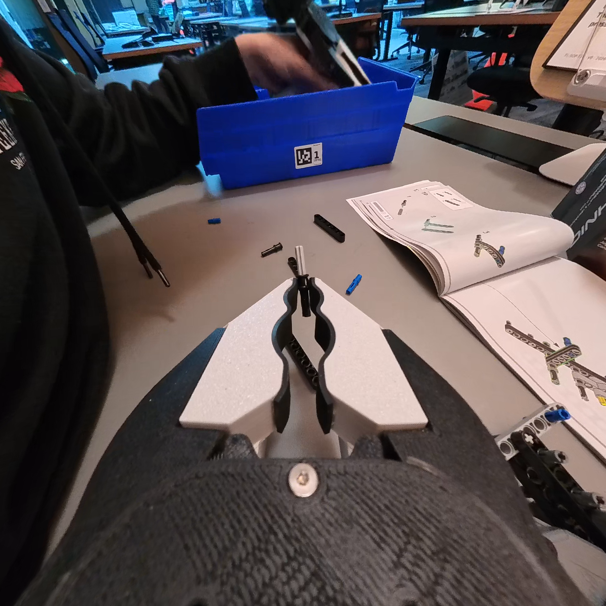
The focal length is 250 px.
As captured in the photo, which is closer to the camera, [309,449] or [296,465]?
[296,465]

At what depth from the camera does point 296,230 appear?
30.3 cm

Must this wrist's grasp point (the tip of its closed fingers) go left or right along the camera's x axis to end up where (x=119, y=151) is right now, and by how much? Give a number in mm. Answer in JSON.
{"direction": "left", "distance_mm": 241}

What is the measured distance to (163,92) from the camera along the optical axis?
340mm

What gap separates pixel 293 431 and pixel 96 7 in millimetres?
6842

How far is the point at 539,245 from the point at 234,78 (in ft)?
1.31

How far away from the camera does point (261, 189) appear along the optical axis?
376 mm

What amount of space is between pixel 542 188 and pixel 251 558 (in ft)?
1.52

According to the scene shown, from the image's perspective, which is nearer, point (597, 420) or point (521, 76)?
point (597, 420)

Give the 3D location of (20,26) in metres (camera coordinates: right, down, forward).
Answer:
(-3.564, -3.477, 3.202)

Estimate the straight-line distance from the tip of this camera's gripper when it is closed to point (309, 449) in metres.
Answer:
0.10

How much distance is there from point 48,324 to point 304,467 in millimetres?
189

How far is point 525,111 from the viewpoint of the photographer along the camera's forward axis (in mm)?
1750

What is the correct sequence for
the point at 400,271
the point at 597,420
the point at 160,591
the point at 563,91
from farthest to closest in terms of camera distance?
1. the point at 563,91
2. the point at 400,271
3. the point at 597,420
4. the point at 160,591

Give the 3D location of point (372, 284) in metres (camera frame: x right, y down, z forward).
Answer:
(0.065, -0.017, 0.238)

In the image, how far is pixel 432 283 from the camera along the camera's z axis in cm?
23.3

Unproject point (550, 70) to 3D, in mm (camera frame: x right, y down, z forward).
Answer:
(274, -257, 281)

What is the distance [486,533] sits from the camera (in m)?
0.04

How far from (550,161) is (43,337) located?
58.7 centimetres

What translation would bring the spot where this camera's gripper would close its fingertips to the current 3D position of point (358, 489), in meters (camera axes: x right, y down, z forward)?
(0.011, 0.050, -0.104)

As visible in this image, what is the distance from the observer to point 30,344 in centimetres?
14.4

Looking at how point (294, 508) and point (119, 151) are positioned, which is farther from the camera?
point (119, 151)

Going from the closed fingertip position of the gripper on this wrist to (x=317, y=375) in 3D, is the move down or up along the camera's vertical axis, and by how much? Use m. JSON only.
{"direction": "down", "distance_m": 0.066}

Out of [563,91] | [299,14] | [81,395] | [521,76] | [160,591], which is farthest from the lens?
[521,76]

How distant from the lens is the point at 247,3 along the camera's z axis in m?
4.13

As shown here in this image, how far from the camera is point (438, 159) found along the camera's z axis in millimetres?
398

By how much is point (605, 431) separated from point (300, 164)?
395mm
